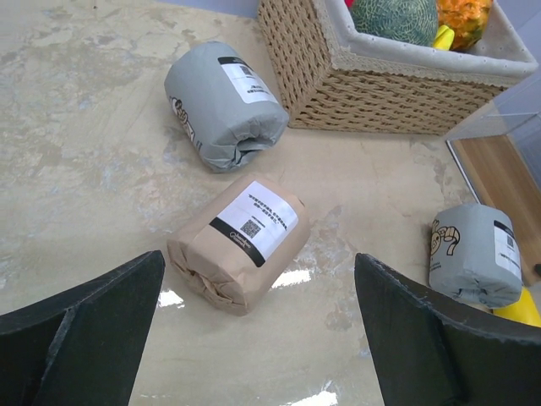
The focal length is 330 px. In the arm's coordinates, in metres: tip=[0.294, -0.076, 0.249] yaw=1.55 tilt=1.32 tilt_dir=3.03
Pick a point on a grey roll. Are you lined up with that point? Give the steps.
Grey roll: pixel (223, 106)
Spot straight below the gripper: (189, 322)
Gap right in the picture ≈ 0.000 m
Gap up in the picture ≈ 0.211 m
Picture right, in the arm's axes = (cos(yaw), sin(yaw)) = (cos(1.55), sin(1.55)) = (0.021, 1.000)
Picture up, in the arm's axes = (-sin(yaw), cos(yaw)) = (-1.000, 0.021)
Move = gap right × picture right + gap up × picture up = 0.000 × (0.021, 1.000) + 0.211 × (-1.000, 0.021) = (-0.211, 0.004) m
New position = tip + move = (0.294, -0.076) + (-0.211, 0.004) = (0.083, -0.072) m
Distance to move = √((-0.211)² + 0.004²) = 0.211 m
Lined up (within 0.02 m)? 0.211 ≥ 0.02, so no
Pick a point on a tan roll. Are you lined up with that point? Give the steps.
Tan roll: pixel (241, 240)
Spot straight below the gripper: (189, 322)
Gap right in the picture ≈ 0.024 m
Gap up in the picture ≈ 0.058 m
Picture right, in the arm's axes = (cos(yaw), sin(yaw)) = (cos(1.55), sin(1.55)) = (0.021, 1.000)
Picture up, in the arm's axes = (-sin(yaw), cos(yaw)) = (-1.000, 0.021)
Move = gap right × picture right + gap up × picture up = 0.024 × (0.021, 1.000) + 0.058 × (-1.000, 0.021) = (-0.057, 0.025) m
New position = tip + move = (0.294, -0.076) + (-0.057, 0.025) = (0.237, -0.051) m
Distance to move = √((-0.057)² + 0.025²) = 0.062 m
Lined up (within 0.02 m)? 0.062 ≥ 0.02, so no
